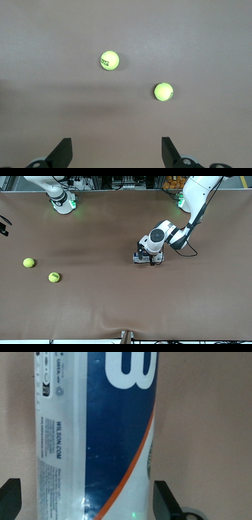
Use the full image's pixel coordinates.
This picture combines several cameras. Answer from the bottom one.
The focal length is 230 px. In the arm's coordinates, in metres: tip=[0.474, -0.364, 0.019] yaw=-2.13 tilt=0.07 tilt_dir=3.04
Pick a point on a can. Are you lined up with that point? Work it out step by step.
Can: at (97, 412)
Going straight down, the gripper lands at: (87, 493)
Error right in the picture ≈ 0.008 m
Error up in the picture ≈ 0.069 m
Picture right, in the arm's axes = (cos(yaw), sin(yaw)) = (cos(-2.13), sin(-2.13)) = (-0.531, -0.848)
Picture up, in the arm's axes = (-sin(yaw), cos(yaw)) = (0.848, -0.531)
Move = error right × picture right + error up × picture up = 0.008 × (-0.531, -0.848) + 0.069 × (0.848, -0.531) = (0.054, -0.043) m
Target = tip + move = (0.474, -0.364) + (0.054, -0.043) = (0.528, -0.407) m
Distance to move = √(0.054² + (-0.043)²) = 0.069 m
Lined up (within 0.02 m)? 0.069 ≥ 0.02, so no
